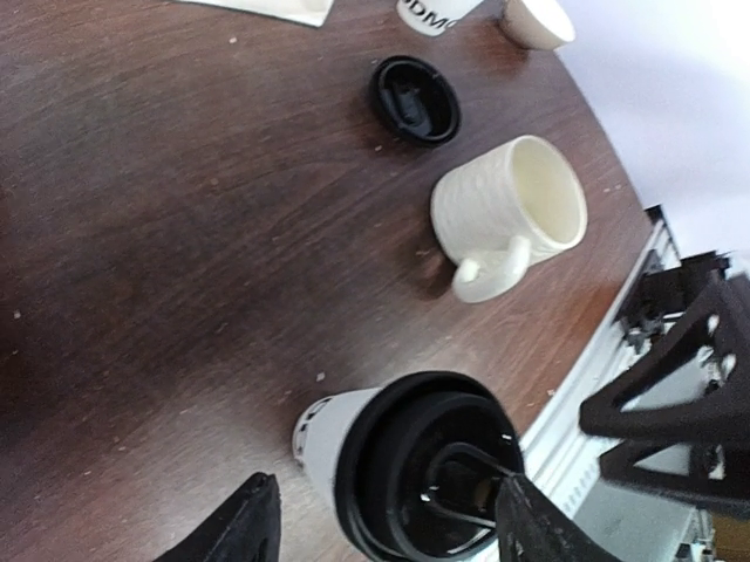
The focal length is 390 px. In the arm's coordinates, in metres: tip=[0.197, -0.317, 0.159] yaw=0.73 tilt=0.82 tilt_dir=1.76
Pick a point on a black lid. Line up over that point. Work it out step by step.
Black lid: at (415, 102)
Spot straight below the gripper: (330, 468)
Offset right in the picture: about 0.101 m
Offset up in the picture: about 0.275 m
Picture right, in the arm's axes = (cos(yaw), sin(yaw)) = (cos(0.73), sin(0.73)) = (0.745, 0.667)
Picture up, in the arm's axes = (-sin(yaw), cos(yaw)) = (-0.667, 0.745)
Move = offset right * picture right + offset up * picture up = 0.101 * (0.745, 0.667) + 0.275 * (-0.667, 0.745) = (-0.108, 0.272) m
Target = tip + move = (0.197, -0.317) + (-0.108, 0.272) = (0.089, -0.045) m
Length of the move = sqrt((-0.108)^2 + 0.272^2) = 0.293 m
Lined up before the move (within 0.02 m)? 0.293 >= 0.02, so no
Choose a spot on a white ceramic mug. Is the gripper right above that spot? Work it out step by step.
White ceramic mug: at (509, 210)
Spot straight below the gripper: (330, 468)
Offset right in the picture: about 0.130 m
Offset up in the picture: about 0.144 m
Picture right, in the arm's axes = (cos(yaw), sin(yaw)) = (cos(0.73), sin(0.73)) = (0.745, 0.667)
Picture up, in the arm's axes = (-sin(yaw), cos(yaw)) = (-0.667, 0.745)
Move = offset right * picture right + offset up * picture up = 0.130 * (0.745, 0.667) + 0.144 * (-0.667, 0.745) = (0.001, 0.194) m
Target = tip + move = (0.197, -0.317) + (0.001, 0.194) = (0.198, -0.123) m
Length of the move = sqrt(0.001^2 + 0.194^2) = 0.194 m
Lined up (within 0.02 m)? 0.194 >= 0.02, so no
